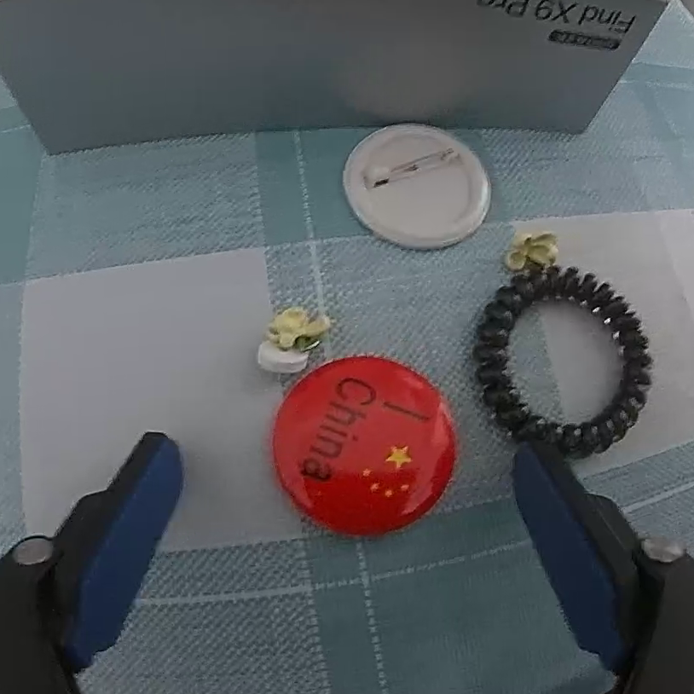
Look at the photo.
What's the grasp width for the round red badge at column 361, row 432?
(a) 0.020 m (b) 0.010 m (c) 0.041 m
c
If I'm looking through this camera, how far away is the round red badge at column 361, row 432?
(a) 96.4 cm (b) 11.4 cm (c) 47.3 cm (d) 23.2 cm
b
